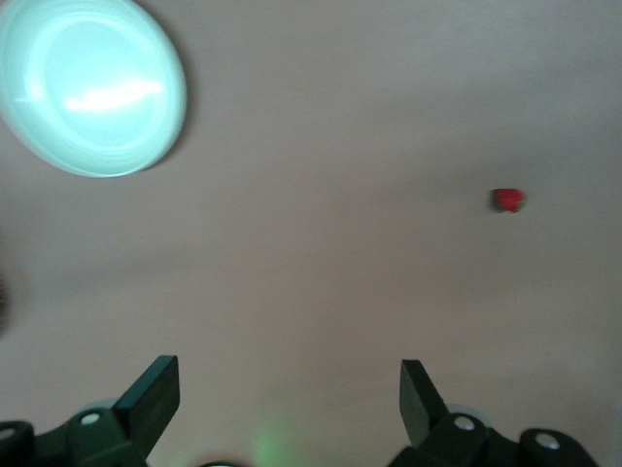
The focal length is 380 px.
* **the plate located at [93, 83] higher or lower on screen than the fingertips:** higher
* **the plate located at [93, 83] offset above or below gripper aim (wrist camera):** 21.5 centimetres up
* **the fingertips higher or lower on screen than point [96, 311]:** lower
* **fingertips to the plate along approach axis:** 28.3 centimetres
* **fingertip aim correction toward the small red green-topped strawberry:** 25.9 centimetres right, then 8.4 centimetres up
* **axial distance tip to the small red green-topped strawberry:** 33.0 centimetres
